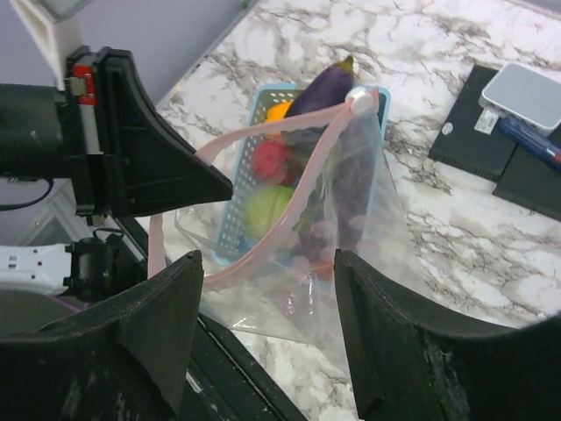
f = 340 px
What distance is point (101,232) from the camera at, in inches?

25.4 inches

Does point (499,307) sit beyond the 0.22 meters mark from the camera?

Yes

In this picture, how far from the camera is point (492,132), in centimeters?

48.6 centimeters

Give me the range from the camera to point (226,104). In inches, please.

26.4 inches

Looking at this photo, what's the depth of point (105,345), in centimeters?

6.7 centimeters

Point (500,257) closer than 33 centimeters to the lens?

No

